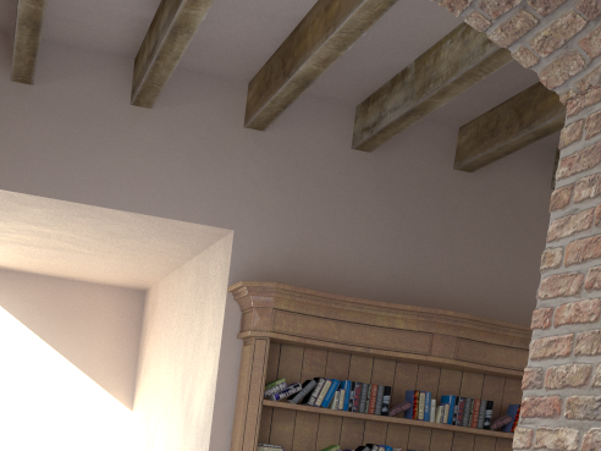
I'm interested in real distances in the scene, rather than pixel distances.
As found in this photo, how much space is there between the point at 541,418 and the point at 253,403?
7.82 ft

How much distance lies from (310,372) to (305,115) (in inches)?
47.0

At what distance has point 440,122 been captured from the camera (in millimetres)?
5892

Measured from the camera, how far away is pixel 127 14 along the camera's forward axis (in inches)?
196

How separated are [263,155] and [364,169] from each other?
0.51m

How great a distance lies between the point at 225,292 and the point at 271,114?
0.82m

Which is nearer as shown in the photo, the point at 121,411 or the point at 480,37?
the point at 480,37

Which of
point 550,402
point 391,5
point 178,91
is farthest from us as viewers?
point 178,91

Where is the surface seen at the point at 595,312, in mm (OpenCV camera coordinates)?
(719, 207, 2810)

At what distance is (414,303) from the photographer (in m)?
5.75

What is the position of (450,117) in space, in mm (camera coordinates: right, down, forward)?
(712, -477, 5796)

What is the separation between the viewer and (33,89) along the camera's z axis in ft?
17.6

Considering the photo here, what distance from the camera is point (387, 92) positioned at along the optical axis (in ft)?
17.6

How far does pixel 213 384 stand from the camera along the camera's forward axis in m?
5.48

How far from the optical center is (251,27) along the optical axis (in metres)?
4.96

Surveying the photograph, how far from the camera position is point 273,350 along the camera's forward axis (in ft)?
17.9

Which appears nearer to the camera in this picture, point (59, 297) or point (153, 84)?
point (153, 84)

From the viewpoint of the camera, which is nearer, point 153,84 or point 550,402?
point 550,402

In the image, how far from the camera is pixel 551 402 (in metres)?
2.91

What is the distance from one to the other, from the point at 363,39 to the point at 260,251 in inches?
44.0

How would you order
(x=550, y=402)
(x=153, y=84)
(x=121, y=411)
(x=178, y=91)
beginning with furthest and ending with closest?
1. (x=121, y=411)
2. (x=178, y=91)
3. (x=153, y=84)
4. (x=550, y=402)

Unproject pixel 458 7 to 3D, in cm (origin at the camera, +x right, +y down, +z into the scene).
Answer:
(39, -51, 313)

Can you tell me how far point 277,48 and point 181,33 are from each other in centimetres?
73
